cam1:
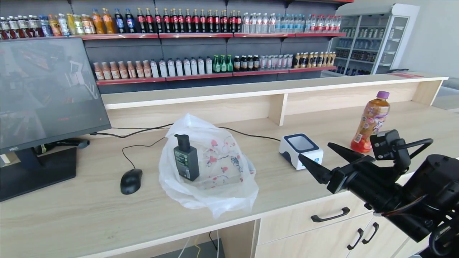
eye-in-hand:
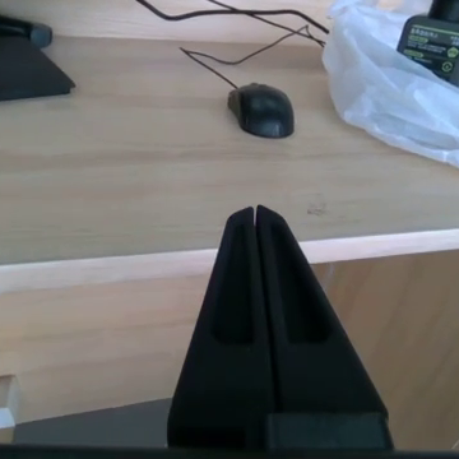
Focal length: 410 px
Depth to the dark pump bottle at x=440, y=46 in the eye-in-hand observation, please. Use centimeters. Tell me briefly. 39.6 cm or so.
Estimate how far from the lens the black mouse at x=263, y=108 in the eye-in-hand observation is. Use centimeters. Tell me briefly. It's roughly 37.6 cm from the lens.
